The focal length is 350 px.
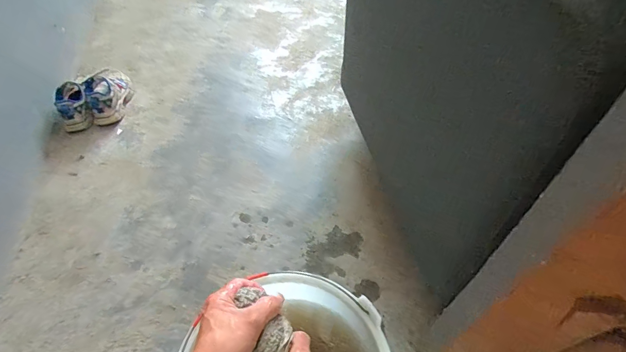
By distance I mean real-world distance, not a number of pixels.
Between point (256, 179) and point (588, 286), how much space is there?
2.553ft

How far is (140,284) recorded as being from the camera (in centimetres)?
73.9

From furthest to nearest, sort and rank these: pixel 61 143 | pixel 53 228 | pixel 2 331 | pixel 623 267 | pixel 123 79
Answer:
1. pixel 123 79
2. pixel 61 143
3. pixel 53 228
4. pixel 2 331
5. pixel 623 267

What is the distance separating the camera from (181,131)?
1097mm

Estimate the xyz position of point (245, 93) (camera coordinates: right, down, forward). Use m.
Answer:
(-0.227, -0.276, 1.191)

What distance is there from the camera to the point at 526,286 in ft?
0.959

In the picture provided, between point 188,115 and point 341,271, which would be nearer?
point 341,271

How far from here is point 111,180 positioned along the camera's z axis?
36.31 inches

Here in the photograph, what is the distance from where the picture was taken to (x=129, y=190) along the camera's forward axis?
0.901 meters

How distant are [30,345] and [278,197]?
23.48 inches

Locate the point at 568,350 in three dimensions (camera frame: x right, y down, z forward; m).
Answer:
(0.193, 0.133, 0.269)

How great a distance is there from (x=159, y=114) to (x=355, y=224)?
2.425ft

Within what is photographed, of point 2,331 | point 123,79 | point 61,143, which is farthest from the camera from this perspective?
point 123,79

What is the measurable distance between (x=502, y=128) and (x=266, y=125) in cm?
62.2

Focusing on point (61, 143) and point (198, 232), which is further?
point (61, 143)

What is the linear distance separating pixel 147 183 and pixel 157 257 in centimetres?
22.8

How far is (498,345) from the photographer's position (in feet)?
1.144

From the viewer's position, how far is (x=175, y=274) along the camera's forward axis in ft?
2.473

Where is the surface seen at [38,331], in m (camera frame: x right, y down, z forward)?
(-0.558, 0.316, 0.679)

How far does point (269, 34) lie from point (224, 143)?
611mm

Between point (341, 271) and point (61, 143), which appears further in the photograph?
point (61, 143)

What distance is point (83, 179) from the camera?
3.019 ft

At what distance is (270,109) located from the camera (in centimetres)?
111.6
